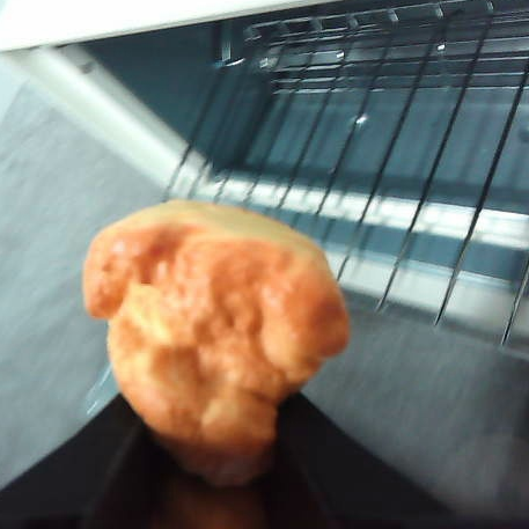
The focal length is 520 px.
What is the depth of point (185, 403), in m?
0.083
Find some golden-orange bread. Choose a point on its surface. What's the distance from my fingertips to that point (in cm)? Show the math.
Where the fingertips would meet: at (210, 375), depth ≈ 12.3 cm
Golden-orange bread: at (221, 302), depth ≈ 8.4 cm
Forward = object depth - fingertip depth = 8.4 - 12.3 = -3.9 cm
Right of the fingertips ≈ 0.2 cm
Down from the fingertips ≈ -2.1 cm
Straight-line distance = √(forward² + right² + down²) = √((-3.9)² + 0.2² + (-2.1)²) = 4.4 cm
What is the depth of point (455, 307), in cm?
27.3
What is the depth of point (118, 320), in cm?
9.0
